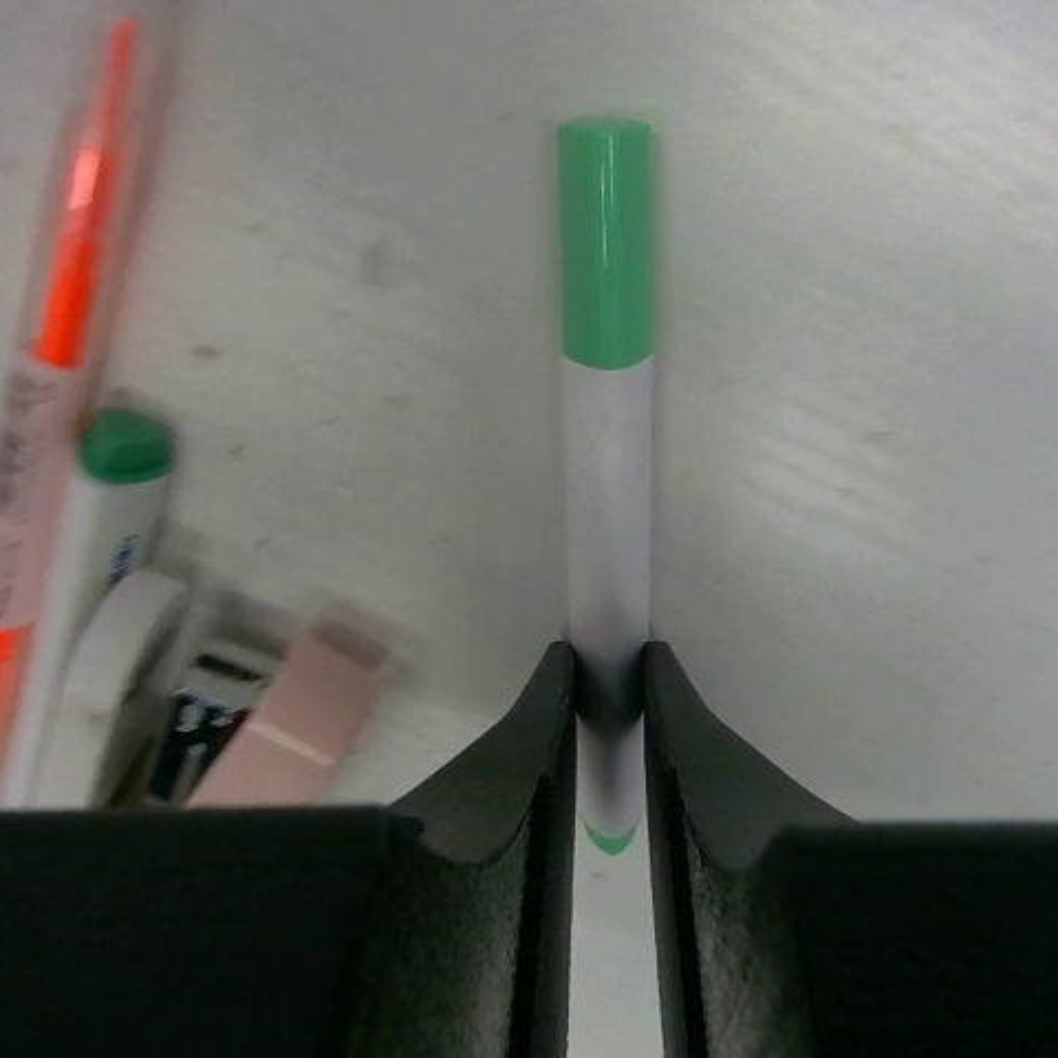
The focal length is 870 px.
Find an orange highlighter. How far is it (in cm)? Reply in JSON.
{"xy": [47, 380], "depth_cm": 12.1}
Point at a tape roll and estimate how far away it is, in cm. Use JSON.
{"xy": [106, 717], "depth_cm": 12.4}
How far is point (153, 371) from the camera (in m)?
0.124
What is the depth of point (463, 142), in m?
0.111
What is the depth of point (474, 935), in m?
0.049
